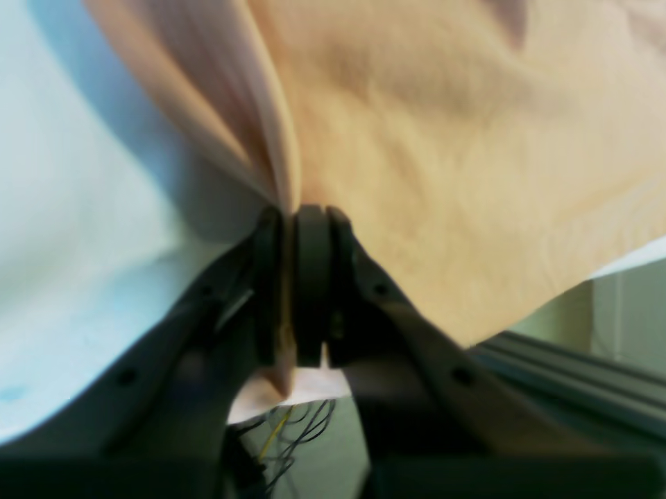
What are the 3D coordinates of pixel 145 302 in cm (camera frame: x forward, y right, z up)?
(9.8, -5.1, -1.4)

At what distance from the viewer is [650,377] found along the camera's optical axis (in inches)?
10.24

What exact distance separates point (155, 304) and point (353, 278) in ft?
0.180

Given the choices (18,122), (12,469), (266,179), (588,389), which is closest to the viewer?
(12,469)

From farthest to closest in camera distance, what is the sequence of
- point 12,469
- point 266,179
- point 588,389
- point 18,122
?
point 588,389, point 266,179, point 18,122, point 12,469

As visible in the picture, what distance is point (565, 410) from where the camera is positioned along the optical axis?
250mm

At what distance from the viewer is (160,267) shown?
10.0 centimetres

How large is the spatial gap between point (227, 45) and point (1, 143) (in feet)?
0.192

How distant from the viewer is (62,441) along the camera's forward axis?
0.153 ft

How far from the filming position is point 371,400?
87mm

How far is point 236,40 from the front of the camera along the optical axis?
0.097m

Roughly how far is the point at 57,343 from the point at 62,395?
0.014 m

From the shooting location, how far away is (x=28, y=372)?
8.4cm

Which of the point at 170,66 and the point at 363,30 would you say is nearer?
the point at 170,66

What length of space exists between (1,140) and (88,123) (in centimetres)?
1.9

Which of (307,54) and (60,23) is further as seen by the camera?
(307,54)

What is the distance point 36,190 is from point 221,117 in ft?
0.161

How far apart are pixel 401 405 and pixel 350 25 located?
116 millimetres

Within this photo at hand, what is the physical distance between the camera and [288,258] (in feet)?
0.344

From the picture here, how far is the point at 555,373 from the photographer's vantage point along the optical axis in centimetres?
26.2

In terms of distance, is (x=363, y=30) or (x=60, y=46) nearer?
(x=60, y=46)

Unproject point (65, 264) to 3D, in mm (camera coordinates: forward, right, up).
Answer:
(87, -66, -4)

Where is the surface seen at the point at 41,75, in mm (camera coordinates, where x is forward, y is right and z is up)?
(82, -68, 41)
